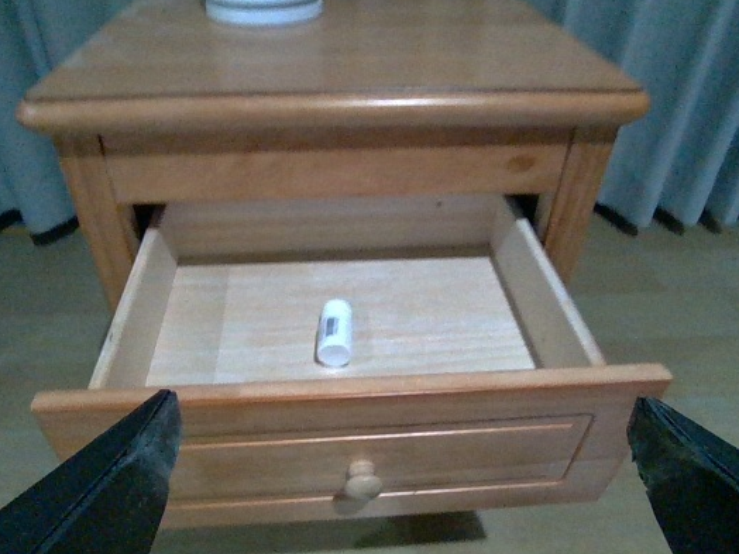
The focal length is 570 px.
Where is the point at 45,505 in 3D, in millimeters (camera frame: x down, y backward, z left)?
(28, -67, 40)

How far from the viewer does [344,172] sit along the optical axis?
0.457 m

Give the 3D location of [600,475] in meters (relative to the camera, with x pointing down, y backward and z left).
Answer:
(0.137, -0.387, -0.159)

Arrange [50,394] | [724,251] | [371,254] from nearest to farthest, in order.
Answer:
[50,394]
[371,254]
[724,251]

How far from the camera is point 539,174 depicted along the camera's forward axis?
0.477 meters

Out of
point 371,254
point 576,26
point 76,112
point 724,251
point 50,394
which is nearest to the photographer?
point 50,394

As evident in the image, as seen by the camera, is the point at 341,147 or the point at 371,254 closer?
the point at 341,147

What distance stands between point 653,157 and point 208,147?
3.114 feet

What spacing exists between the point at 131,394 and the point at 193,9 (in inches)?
20.02

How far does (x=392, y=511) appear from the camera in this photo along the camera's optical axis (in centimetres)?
38.8

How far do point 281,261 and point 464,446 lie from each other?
294mm

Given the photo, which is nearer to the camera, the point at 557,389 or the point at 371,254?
the point at 557,389

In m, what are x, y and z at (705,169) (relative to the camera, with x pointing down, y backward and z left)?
(-0.209, -1.121, -0.657)

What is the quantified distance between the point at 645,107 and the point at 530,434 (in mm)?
272

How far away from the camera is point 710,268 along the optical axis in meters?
1.094

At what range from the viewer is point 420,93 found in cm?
42.4

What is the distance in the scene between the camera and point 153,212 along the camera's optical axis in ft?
1.678

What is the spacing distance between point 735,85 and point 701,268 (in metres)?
0.331

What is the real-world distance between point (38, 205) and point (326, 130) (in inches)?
32.97

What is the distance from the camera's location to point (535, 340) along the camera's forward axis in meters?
0.482

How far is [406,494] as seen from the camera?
37.7cm

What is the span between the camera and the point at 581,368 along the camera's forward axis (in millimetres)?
331

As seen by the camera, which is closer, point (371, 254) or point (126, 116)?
point (126, 116)
